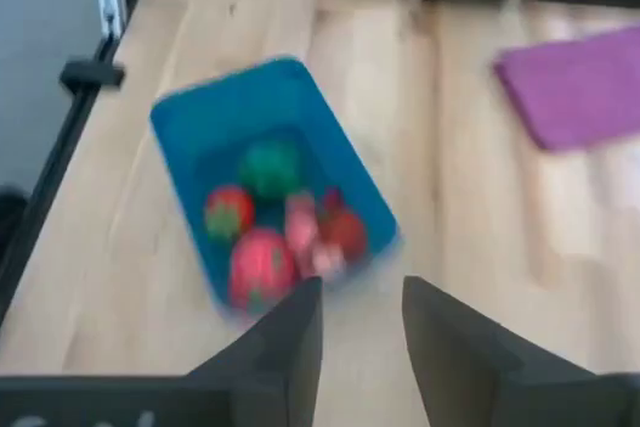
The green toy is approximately 4.6 cm in width.
